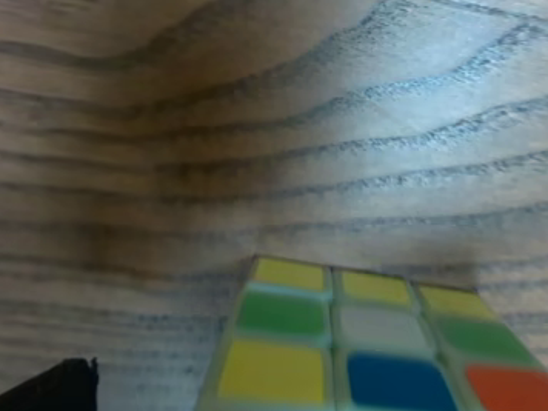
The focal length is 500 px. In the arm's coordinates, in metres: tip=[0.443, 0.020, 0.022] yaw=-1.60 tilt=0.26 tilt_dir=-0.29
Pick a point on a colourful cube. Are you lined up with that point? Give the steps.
Colourful cube: at (374, 385)
Going straight down, the gripper lands at: (322, 320)
Error right in the picture: about 0.006 m
Error up in the picture: about 0.012 m (measured in the arm's xy plane; from this camera angle, the point appears below the landing spot)
Picture right, in the arm's axes = (cos(yaw), sin(yaw)) = (cos(-1.60), sin(-1.60)) = (-0.029, -1.000)
Picture up, in the arm's axes = (-sin(yaw), cos(yaw)) = (1.000, -0.029)
Move = error right * picture right + error up * picture up = 0.006 * (-0.029, -1.000) + 0.012 * (1.000, -0.029) = (0.012, -0.006) m
Goal = tip + move = (0.443, 0.020) + (0.012, -0.006) = (0.455, 0.014) m
Distance to move = sqrt(0.012^2 + (-0.006)^2) = 0.013 m
Lined up (within 0.02 m)? 0.013 < 0.02, so yes
